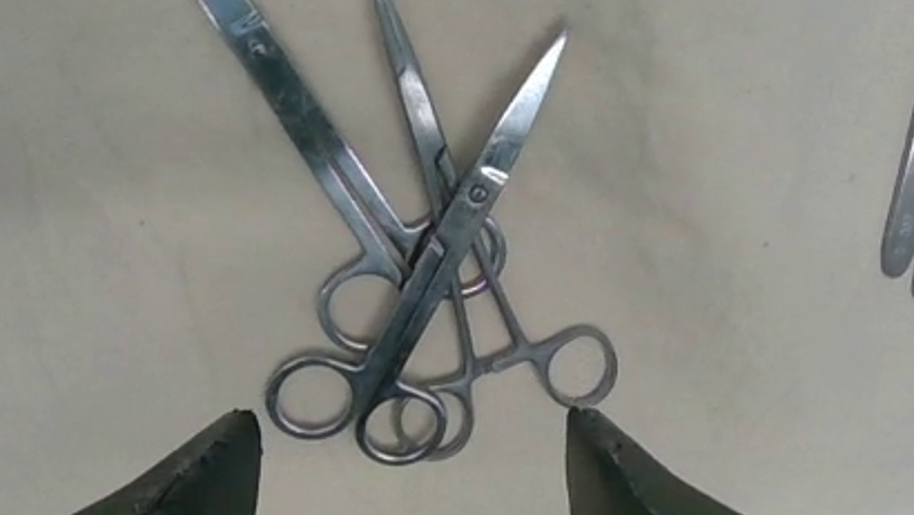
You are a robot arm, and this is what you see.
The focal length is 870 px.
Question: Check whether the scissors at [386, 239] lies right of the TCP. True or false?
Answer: False.

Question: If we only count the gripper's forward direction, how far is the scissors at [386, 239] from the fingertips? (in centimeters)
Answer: Approximately 8 cm.

